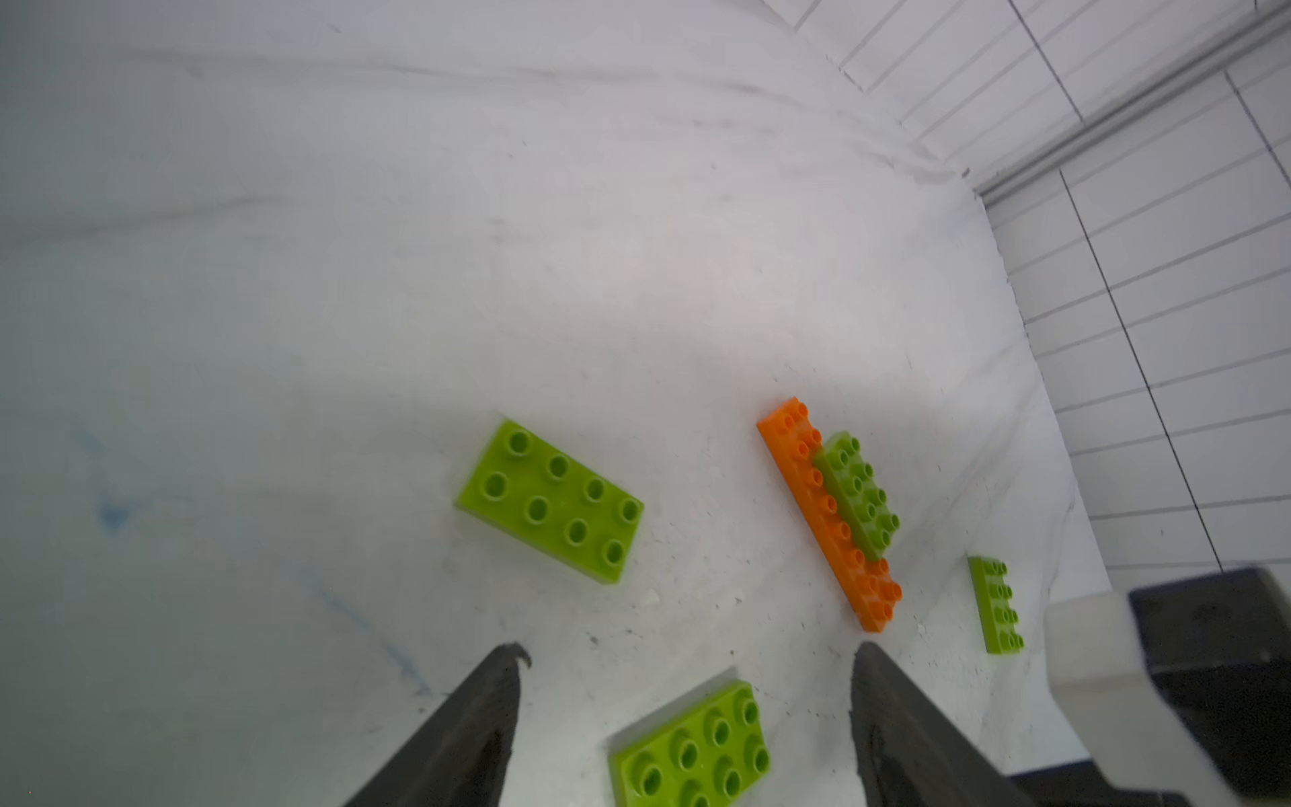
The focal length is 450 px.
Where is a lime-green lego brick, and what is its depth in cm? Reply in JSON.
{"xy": [531, 491], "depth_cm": 15.6}
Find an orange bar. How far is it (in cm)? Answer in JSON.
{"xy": [787, 430], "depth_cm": 24.4}
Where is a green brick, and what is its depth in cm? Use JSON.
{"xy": [988, 573], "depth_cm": 34.1}
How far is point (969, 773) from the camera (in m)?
0.06
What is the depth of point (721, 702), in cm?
17.7
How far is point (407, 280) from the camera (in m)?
0.16
